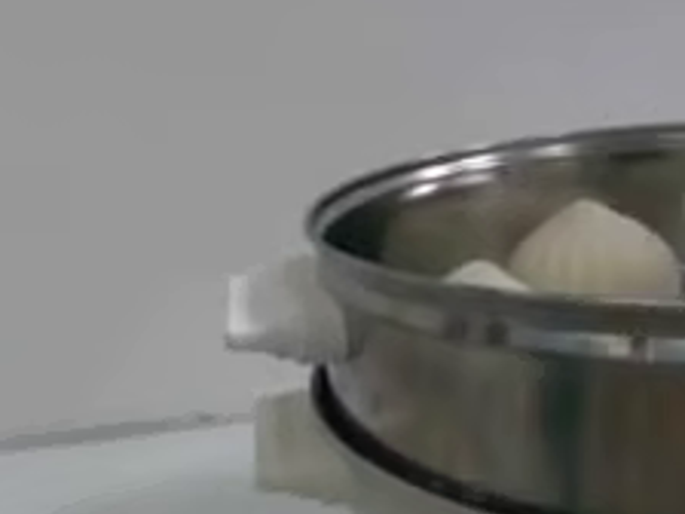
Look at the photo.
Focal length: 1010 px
Q1. Give the depth of the spot at (126, 145) relative to the camera. Roughly is fine.
A1. Approximately 69 cm.

Q2. What's the camera's distance to the spot at (499, 301)? Roughly is fine.
A2. The camera is 30 cm from the spot at (499, 301).

Q3. How far away does the spot at (215, 374) sit from the point where this was shot? Roughly is fine.
A3. About 74 cm.

Q4. i need the depth for the spot at (530, 497)
Roughly is fine.
A4. Its depth is about 31 cm.

Q5. What's the depth of the spot at (374, 47) in this frame? Roughly is fine.
A5. 70 cm, roughly.

